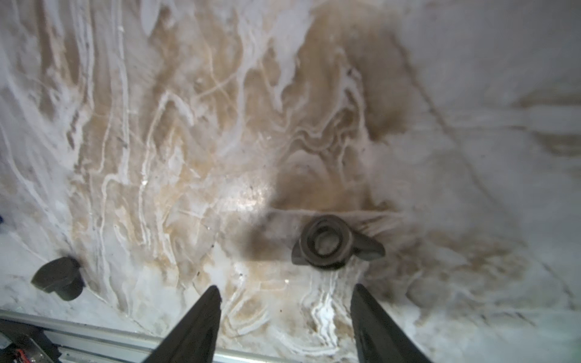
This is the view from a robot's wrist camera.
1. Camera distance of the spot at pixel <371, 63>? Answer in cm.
6.4 centimeters
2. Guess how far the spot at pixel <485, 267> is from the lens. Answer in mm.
78 millimeters
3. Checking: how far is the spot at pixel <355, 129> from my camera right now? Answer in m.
0.072 meters
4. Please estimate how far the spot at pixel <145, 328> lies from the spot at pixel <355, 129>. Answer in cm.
22.7 centimeters
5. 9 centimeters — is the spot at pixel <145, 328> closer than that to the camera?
no
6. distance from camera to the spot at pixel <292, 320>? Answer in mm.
120 millimeters
